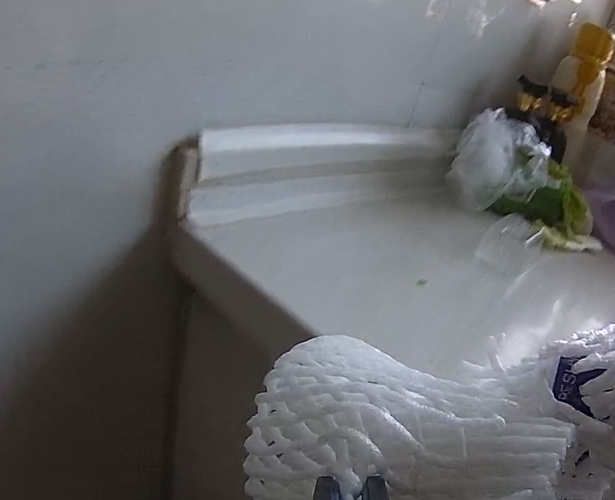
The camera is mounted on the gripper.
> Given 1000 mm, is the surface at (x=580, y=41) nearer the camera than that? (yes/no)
Yes
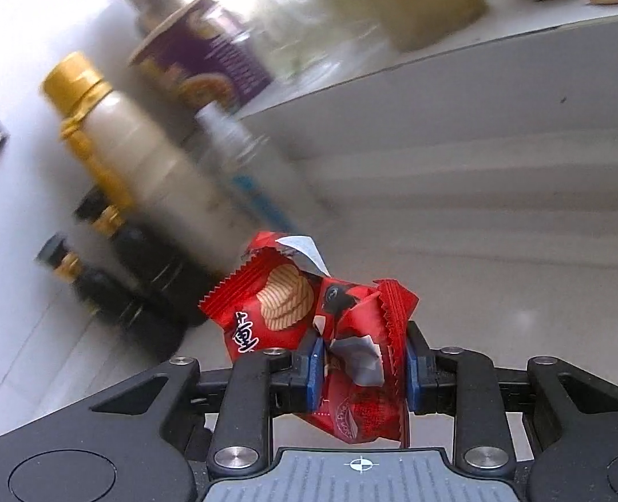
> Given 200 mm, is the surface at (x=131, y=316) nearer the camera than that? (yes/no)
No
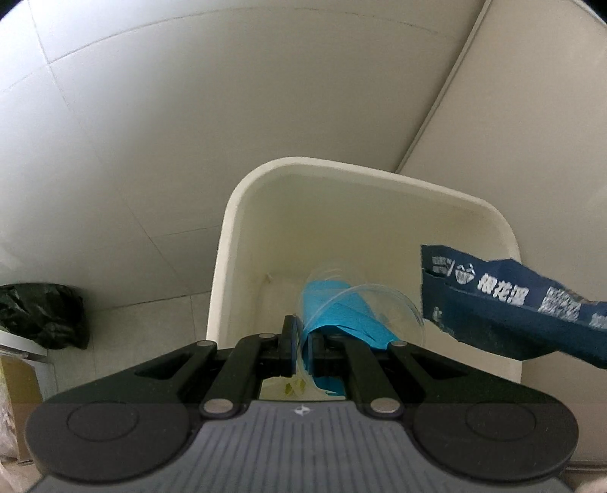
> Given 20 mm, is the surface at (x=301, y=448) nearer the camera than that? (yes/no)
No
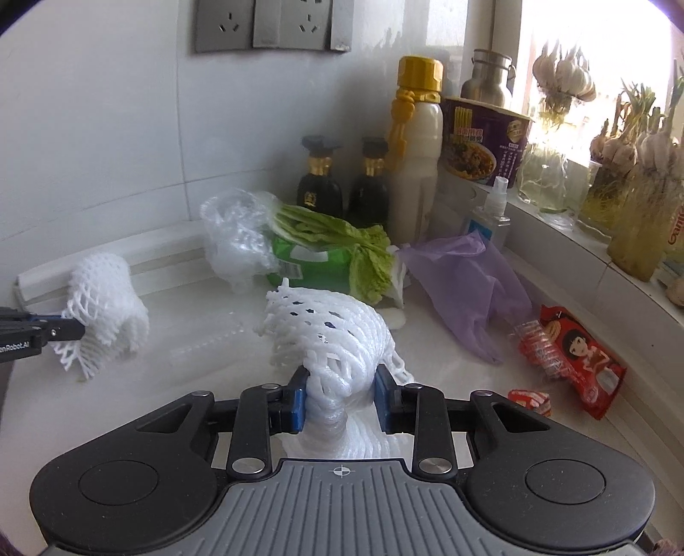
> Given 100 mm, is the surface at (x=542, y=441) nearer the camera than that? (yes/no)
Yes
